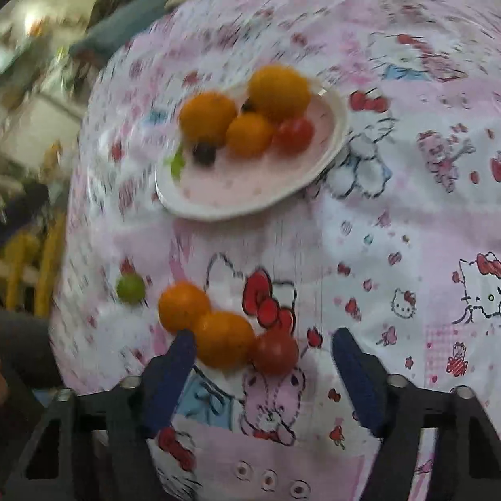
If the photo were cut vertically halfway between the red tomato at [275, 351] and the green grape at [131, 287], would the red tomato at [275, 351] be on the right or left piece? Right
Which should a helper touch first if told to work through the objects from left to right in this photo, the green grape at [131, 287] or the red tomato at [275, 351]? The green grape
